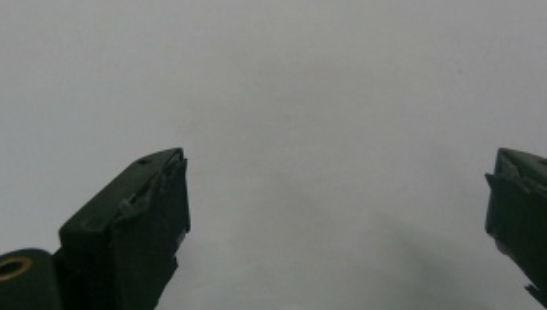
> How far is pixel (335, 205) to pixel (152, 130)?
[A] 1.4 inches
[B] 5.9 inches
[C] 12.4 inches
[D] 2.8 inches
[D] 2.8 inches
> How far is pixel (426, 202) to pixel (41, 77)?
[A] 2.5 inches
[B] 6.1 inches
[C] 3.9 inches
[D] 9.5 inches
[B] 6.1 inches
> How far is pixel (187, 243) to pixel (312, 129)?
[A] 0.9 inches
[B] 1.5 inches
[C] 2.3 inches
[C] 2.3 inches
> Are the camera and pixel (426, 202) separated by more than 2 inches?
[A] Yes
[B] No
[A] Yes
